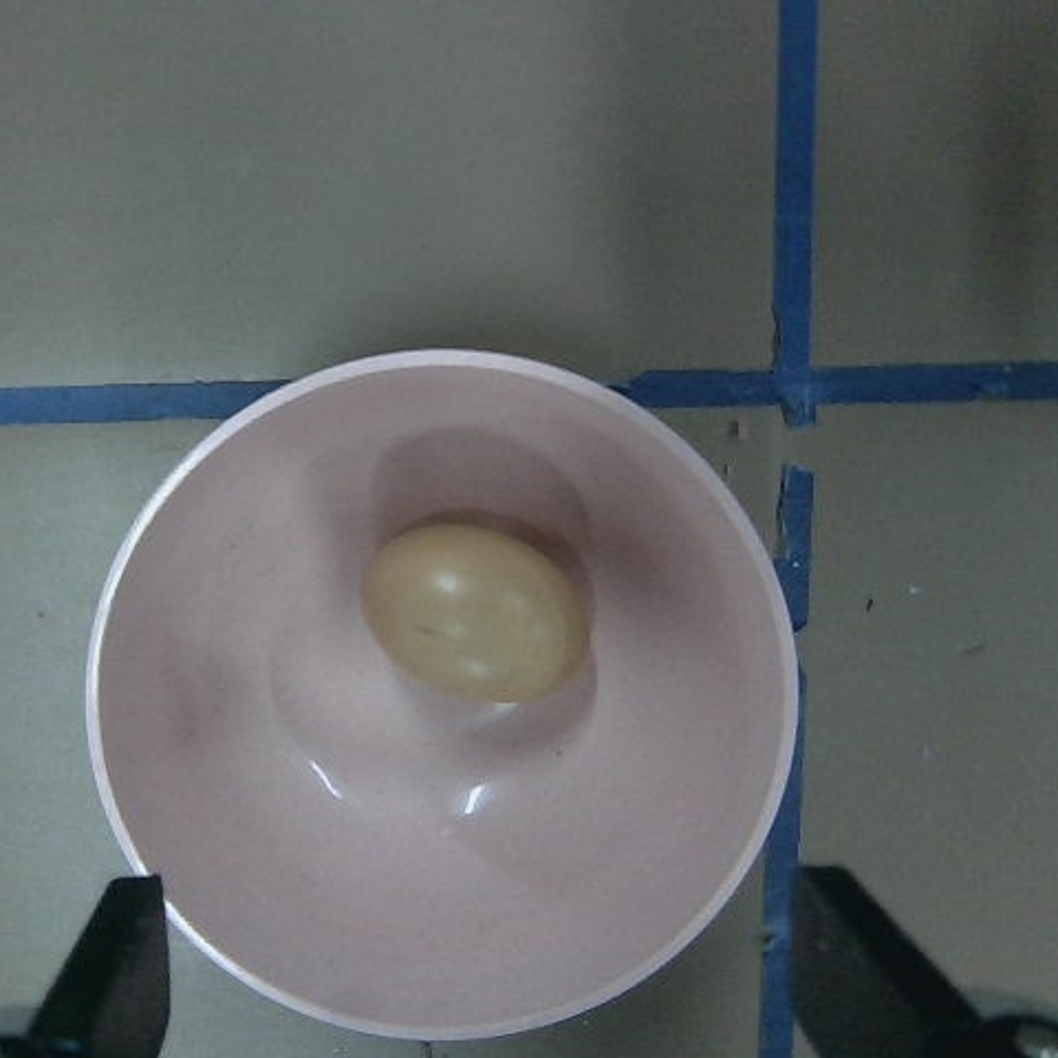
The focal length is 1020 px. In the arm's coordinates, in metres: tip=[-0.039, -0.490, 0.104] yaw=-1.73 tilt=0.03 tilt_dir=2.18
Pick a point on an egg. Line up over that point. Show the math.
Egg: at (474, 609)
Spot straight below the gripper: (450, 703)
Offset right in the image ≈ 0.004 m
Offset up in the image ≈ 0.029 m
Image right, in the arm's axes = (cos(yaw), sin(yaw)) = (cos(-1.73), sin(-1.73)) = (-0.159, -0.987)
Image up, in the arm's axes = (-sin(yaw), cos(yaw)) = (0.987, -0.159)
Move = offset right × image right + offset up × image up = 0.004 × (-0.159, -0.987) + 0.029 × (0.987, -0.159) = (0.028, -0.009) m
New position = tip + move = (-0.039, -0.490) + (0.028, -0.009) = (-0.011, -0.499) m
Distance to move = √(0.028² + (-0.009)²) = 0.029 m
Lined up already (within 0.02 m)? 0.029 ≥ 0.02, so no
